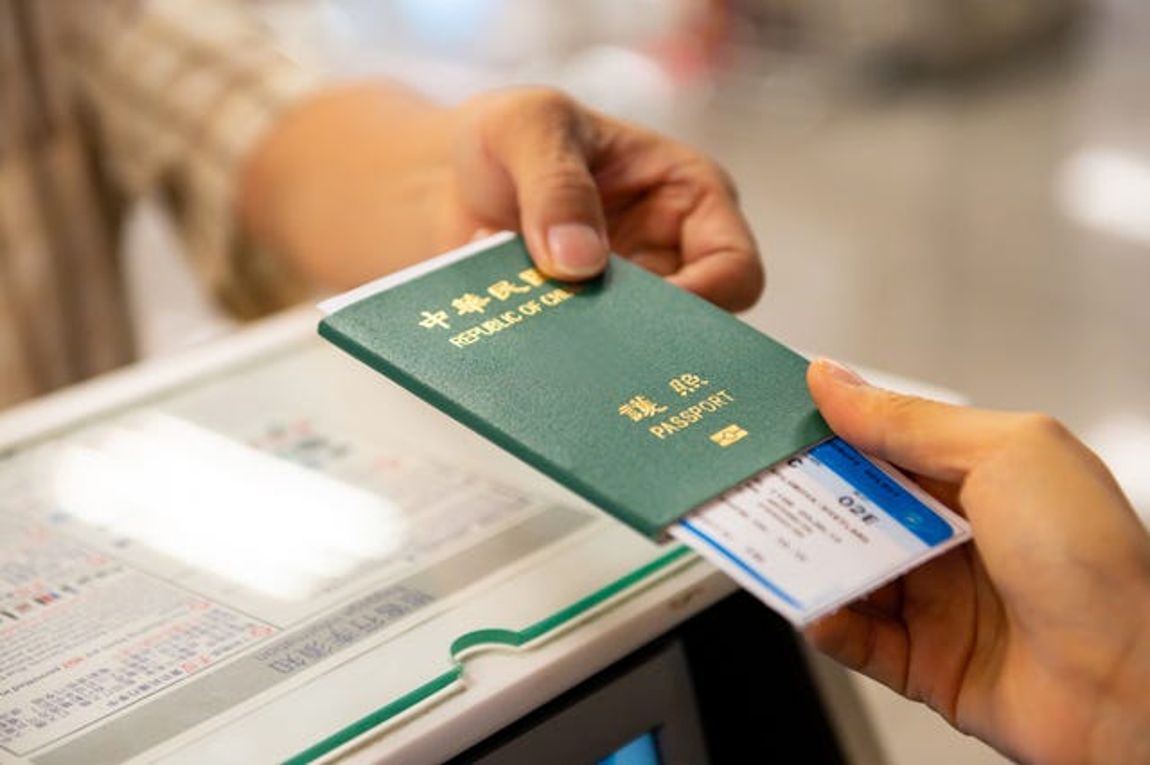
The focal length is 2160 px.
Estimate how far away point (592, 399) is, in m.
0.595
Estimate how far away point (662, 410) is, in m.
0.593
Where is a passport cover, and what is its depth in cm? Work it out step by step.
Position in the image: (588, 376)
Opposite edges: (322, 304), (825, 437)
Size in the image = √((825 − 322)² + (437 − 304)²) = 520 px
True size ≈ 14.6 cm
Depth = focal length × true size / size in the image = 2160 × 14.6 / 520 = 60.6 cm
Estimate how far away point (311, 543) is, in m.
0.641
